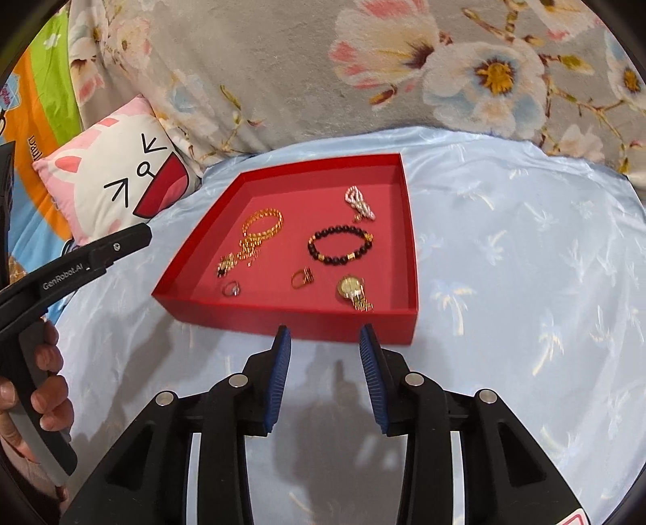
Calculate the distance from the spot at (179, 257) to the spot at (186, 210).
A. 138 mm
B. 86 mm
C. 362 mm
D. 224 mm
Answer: D.
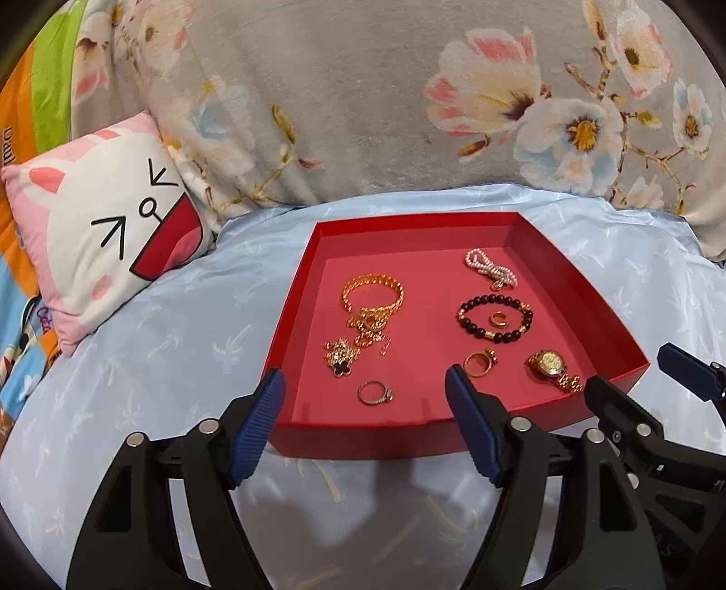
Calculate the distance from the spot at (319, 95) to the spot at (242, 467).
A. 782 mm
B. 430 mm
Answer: B.
